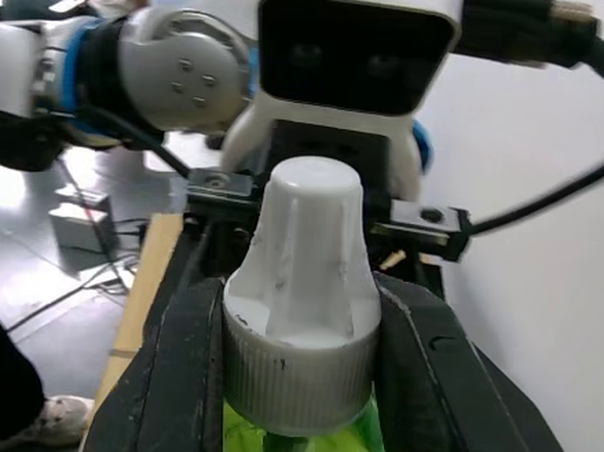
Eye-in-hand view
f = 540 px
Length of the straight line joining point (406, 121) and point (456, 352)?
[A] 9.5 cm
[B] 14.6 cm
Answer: [A]
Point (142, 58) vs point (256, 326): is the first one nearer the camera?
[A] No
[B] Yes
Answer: [A]
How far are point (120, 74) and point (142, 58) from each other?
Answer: 1.6 cm
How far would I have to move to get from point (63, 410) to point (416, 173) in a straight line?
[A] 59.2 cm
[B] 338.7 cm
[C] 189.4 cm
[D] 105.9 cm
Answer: [D]
